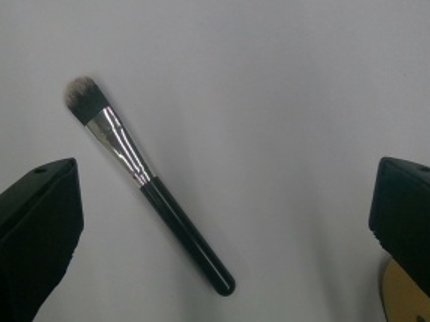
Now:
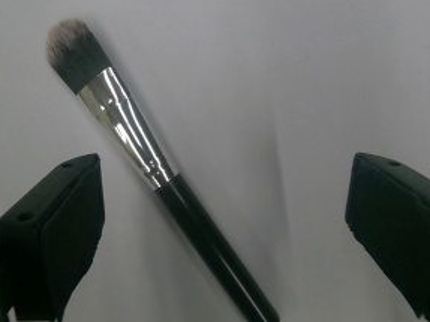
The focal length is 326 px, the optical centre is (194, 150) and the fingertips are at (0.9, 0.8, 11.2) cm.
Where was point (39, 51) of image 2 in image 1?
[60, 98]
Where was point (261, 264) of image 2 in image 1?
[222, 243]
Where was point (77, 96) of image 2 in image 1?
[85, 127]
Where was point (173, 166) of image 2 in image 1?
[152, 171]
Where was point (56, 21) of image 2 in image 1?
[72, 78]
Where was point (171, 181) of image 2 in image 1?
[152, 181]
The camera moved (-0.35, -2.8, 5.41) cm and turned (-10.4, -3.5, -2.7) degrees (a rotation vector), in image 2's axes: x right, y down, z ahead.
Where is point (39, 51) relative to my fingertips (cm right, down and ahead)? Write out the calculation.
In image 1: (60, 98)
Lens distortion: small
Without the rotation = (60, 98) rotated by (10.4, 3.5, 2.7) degrees = (81, 31)
Shift in x = 81 - 39 = 42 px
Pixels from centre = 81 - 194 = -113 px
Depth = (focal length × move right - pixels from centre × move ahead) / shift = (326 × (-0.35) - (-113) × 5.41) / 42 = (-114.1 - (-611.33)) / 42 = 497.23 / 42 = 11.8 cm
Right of the camera = (x - centre x) × depth / focal length = (39 - 194) × 11.8 / 326 = -5.6 cm
Down from the camera = (y - centre y) × depth / focal length = (51 - 150) × 11.8 / 326 = -3.6 cm
Offset = (right, down, depth) - fingertips = (-5.6, -3.6, 11.8) - (0.9, 0.8, 11.2) = (-6.5, -4.4, 0.6) cm
If I closed now, would that point be between the fingertips? no
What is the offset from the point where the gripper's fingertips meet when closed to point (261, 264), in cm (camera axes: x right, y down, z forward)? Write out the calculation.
In image 1: (222, 243)
Lens distortion: small
Without the rotation = (222, 243) rotated by (10.4, 3.5, 2.7) degrees = (238, 184)
Shift in y = 184 - 264 = -80 px
Pixels from centre = 184 - 150 = 34 px
Depth = (focal length × move down - pixels from centre × move ahead) / shift = (326 × (-2.8) - 34 × 5.41) / (-80) = (-912.8 - 183.94) / (-80) = -1096.74 / (-80) = 13.7 cm
Right of the camera = (x - centre x) × depth / focal length = (261 - 194) × 13.7 / 326 = 2.8 cm
Down from the camera = (y - centre y) × depth / focal length = (264 - 150) × 13.7 / 326 = 4.8 cm
Offset = (right, down, depth) - fingertips = (2.8, 4.8, 13.7) - (0.9, 0.8, 11.2) = (1.9, 4.0, 2.5) cm
If I closed now, would that point be between the fingertips? no
